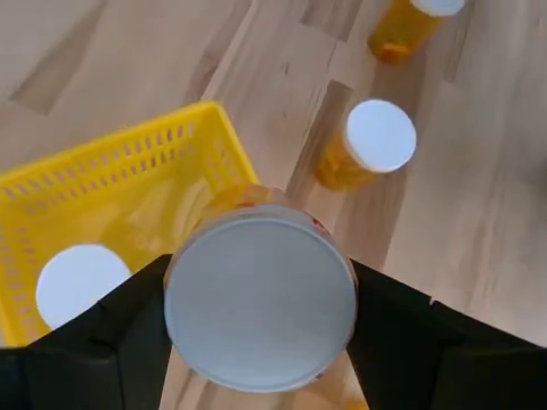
So in this shot, is the basket at (117, 194) right or left of the white cap at (381, 137)?
Left.
Is the width of the white cap at (381, 137) over 6 cm? Reply YES or NO.
NO.
